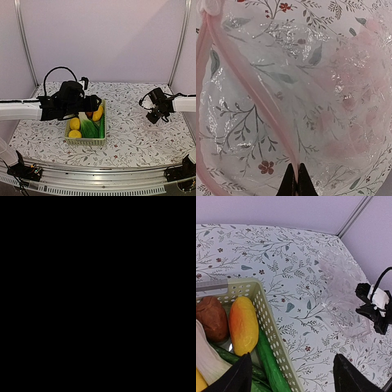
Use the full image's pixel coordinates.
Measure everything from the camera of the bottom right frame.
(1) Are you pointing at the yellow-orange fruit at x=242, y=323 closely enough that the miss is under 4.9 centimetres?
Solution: no
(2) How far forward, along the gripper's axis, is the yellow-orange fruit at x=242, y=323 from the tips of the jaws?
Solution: The remaining forward travel before the fingers are even with the yellow-orange fruit at x=242, y=323 is 12.6 centimetres.
